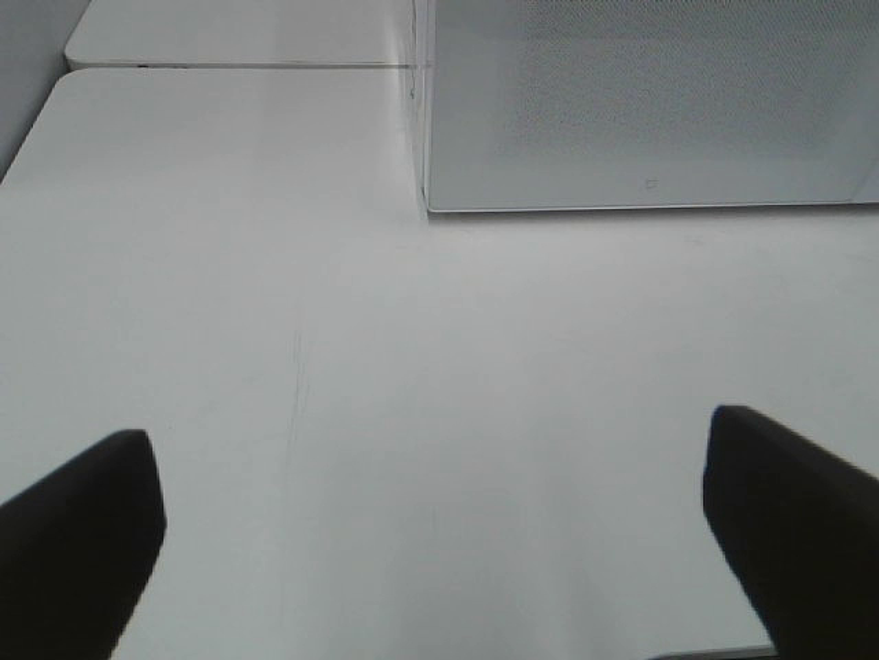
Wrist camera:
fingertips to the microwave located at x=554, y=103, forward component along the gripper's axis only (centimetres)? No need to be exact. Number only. 39
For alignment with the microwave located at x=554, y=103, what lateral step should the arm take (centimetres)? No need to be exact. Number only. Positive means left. -9
